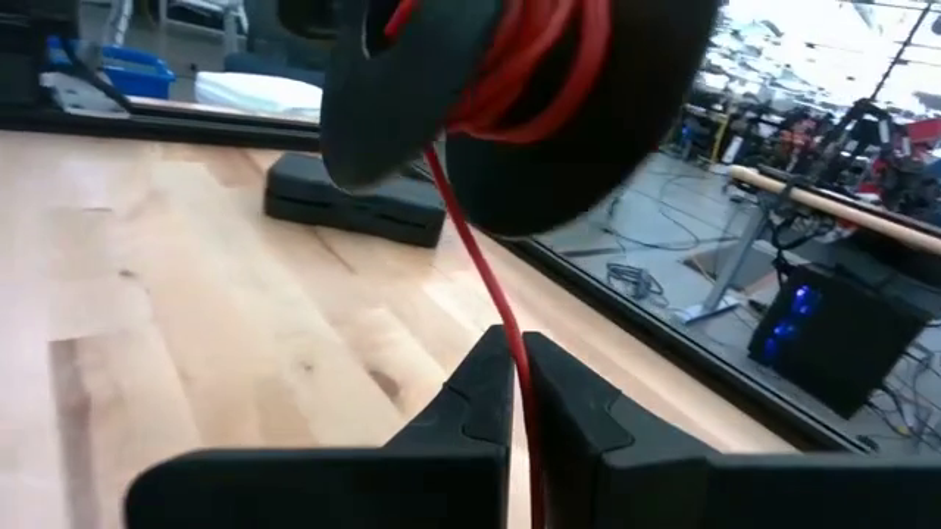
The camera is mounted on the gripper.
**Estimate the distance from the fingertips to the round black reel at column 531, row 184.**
1.6 inches

